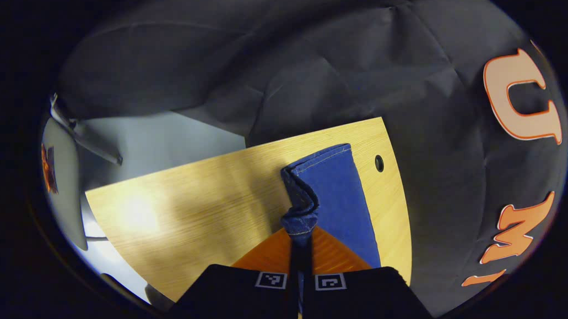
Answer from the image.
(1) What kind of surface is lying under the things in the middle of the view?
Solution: A pale, wood-look board with a hole near one end
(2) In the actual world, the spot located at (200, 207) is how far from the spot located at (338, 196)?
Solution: It comes to 10.6 inches.
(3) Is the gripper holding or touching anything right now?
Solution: Yes, it seems to be pinching a bunched-up fold of dark blue fabric.
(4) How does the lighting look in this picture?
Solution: Bright glare on the left, with dark edges around the view
